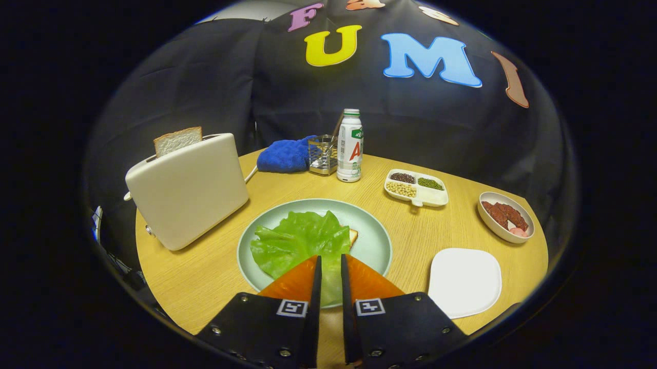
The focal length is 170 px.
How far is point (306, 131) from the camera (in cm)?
77.1
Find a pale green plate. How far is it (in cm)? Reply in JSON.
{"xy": [372, 245], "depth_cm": 22.3}
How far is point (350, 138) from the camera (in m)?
0.377
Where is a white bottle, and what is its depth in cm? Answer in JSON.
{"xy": [350, 136], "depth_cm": 37.4}
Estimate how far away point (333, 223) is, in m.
0.221
